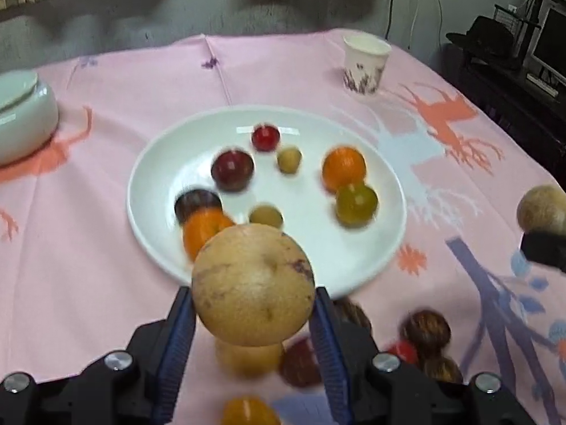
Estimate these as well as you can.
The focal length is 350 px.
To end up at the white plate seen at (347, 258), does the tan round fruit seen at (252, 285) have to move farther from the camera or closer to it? farther
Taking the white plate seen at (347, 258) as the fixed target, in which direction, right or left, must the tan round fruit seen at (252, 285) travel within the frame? right
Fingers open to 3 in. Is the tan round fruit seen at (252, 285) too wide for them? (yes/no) no
